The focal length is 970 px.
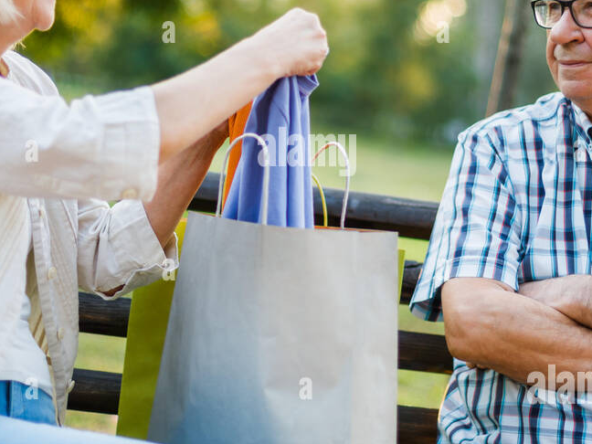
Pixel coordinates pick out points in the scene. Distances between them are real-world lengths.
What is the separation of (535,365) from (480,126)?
2.17ft

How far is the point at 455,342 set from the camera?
7.25 feet

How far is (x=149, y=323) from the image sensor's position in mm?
2293

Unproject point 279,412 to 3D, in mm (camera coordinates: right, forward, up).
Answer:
(-33, 1894, -370)

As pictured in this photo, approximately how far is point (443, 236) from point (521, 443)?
517mm

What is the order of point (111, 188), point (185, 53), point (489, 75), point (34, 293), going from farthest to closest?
point (185, 53) > point (489, 75) > point (34, 293) > point (111, 188)

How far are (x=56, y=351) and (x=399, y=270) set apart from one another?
747 millimetres

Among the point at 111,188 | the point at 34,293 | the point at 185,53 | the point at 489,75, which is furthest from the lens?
the point at 185,53

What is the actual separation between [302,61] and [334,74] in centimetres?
3619

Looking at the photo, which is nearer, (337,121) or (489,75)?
(489,75)

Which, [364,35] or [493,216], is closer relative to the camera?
[493,216]

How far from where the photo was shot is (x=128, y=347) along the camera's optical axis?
7.58ft

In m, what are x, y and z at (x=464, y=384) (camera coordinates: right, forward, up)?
(0.41, 2.38, -0.40)

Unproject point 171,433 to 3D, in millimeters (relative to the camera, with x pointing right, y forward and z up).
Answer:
(-256, 2002, -434)

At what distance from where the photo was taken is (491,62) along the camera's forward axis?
27553mm

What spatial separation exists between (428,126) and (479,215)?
35.2 m

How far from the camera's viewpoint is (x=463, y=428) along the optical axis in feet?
7.75

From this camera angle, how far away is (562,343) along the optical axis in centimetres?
213

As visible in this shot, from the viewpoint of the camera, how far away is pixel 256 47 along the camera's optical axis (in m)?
1.85

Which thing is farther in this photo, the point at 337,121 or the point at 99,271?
the point at 337,121

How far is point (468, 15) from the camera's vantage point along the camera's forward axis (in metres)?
38.7

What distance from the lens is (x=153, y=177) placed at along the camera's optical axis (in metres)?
1.68

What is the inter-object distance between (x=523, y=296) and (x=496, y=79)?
196 cm
